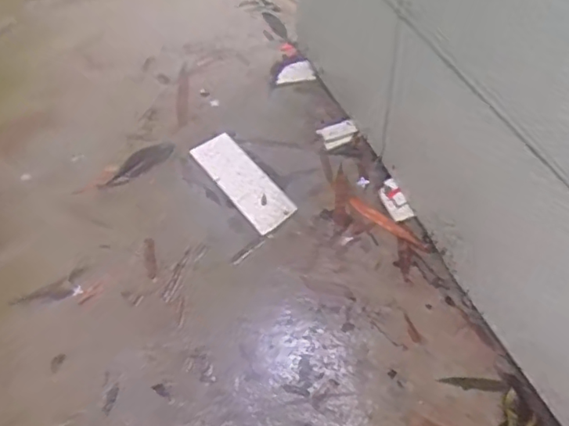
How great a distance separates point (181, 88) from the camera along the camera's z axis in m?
1.36

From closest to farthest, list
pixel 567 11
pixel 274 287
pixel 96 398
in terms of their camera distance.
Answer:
pixel 567 11 < pixel 96 398 < pixel 274 287

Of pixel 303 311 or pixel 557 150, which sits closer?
pixel 557 150

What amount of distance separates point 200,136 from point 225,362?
0.52 meters

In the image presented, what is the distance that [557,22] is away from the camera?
0.55 metres

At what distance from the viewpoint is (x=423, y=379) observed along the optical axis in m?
0.80

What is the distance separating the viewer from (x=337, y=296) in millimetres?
884

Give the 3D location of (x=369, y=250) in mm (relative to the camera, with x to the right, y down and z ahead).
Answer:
(139, 62, 945)

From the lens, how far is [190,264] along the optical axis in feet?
3.20

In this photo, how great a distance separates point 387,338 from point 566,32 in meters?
0.48

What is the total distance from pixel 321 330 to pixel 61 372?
0.39m

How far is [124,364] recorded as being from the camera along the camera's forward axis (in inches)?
33.44

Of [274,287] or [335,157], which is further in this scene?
[335,157]

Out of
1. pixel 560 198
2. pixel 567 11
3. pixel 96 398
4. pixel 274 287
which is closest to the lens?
pixel 567 11

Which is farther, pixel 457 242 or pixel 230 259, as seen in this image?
pixel 230 259

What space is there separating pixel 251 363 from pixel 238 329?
0.06 metres

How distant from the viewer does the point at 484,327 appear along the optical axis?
852mm

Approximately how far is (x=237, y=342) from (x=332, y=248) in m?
0.22

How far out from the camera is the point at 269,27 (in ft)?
4.80

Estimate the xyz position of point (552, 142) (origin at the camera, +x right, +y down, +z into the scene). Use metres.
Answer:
(0.271, -0.071, 0.586)

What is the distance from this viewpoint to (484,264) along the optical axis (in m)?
0.81

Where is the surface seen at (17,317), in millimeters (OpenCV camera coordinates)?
(-426, 168, 920)

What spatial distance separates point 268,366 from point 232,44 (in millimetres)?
869
